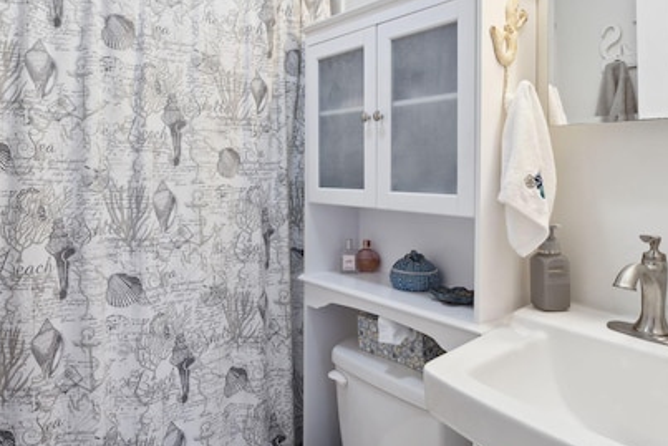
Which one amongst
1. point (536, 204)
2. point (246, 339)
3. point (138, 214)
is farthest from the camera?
point (246, 339)

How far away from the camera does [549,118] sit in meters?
1.16

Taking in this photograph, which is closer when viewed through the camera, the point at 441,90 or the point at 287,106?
the point at 441,90

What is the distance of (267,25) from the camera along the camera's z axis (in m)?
1.55

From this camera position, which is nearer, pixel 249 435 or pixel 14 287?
pixel 14 287

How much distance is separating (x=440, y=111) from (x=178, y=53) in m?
0.81

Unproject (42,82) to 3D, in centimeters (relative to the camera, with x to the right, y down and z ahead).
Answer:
(-79, -38, 119)

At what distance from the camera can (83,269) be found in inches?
50.4

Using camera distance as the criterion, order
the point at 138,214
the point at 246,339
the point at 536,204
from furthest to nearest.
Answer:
the point at 246,339 → the point at 138,214 → the point at 536,204

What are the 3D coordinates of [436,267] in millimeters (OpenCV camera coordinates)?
(305, 128, 1457)

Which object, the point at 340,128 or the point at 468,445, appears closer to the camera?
the point at 468,445

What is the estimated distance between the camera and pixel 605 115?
3.51 ft

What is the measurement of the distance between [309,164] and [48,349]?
3.06ft

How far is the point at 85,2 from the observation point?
1230mm

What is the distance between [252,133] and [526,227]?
2.95 ft

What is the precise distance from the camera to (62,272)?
4.12ft

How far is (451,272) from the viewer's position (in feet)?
4.73

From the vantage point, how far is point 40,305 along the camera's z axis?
1226mm

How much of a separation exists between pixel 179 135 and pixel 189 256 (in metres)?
0.38

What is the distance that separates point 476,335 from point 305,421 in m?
0.84

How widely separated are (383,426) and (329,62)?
110 cm

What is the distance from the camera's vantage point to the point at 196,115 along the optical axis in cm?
143

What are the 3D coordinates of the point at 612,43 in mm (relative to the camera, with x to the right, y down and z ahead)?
(611, -398, 1044)
